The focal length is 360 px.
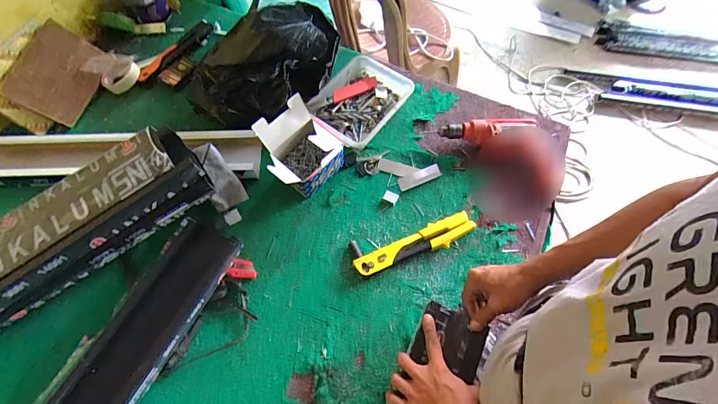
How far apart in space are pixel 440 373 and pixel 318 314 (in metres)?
0.249

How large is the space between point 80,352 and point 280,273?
0.341m

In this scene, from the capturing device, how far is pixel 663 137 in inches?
64.37

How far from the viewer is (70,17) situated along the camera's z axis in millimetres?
875

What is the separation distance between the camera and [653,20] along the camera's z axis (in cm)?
208.3

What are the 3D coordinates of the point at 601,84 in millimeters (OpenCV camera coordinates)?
(1199, -581, 1777)

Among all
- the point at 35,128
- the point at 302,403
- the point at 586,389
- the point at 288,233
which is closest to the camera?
the point at 586,389

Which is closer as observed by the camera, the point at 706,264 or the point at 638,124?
the point at 706,264

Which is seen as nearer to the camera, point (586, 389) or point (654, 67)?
point (586, 389)

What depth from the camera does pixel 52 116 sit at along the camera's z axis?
2.677ft

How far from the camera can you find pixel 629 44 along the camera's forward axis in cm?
192.0

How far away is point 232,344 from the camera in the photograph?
0.635 m

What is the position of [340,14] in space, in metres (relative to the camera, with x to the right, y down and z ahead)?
(-0.054, -0.561, 1.076)

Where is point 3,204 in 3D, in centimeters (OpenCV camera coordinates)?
(-78.5, 0.6, 79.3)

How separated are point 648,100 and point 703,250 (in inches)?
76.04

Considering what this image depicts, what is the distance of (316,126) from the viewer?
0.730 metres

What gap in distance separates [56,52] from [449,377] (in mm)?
1061

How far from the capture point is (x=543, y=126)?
2.677 feet

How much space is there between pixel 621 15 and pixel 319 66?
209.7cm

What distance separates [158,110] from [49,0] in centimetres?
34.5

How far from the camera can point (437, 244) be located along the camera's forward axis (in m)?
0.695

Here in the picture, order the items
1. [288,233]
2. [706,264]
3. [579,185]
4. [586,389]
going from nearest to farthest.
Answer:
[706,264]
[586,389]
[288,233]
[579,185]

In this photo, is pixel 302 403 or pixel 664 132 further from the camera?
pixel 664 132
